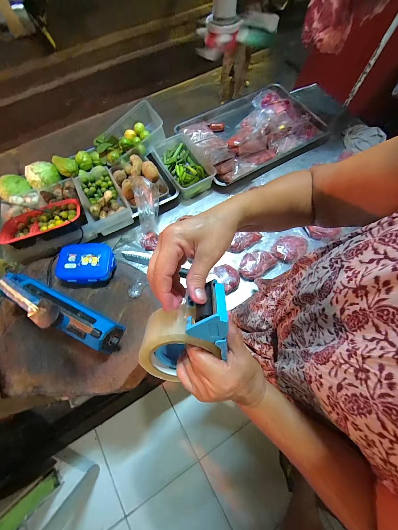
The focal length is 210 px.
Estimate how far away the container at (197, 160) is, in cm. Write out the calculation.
Edge pixels: (167, 138), (205, 191)
True span ≈ 25.9 cm
Span in the image = sqrt((205 - 167)^2 + (191 - 138)^2) = 65 px
Distance = focal length * true span / span in the image = 210 * 25.9 / 65 = 83.7 cm
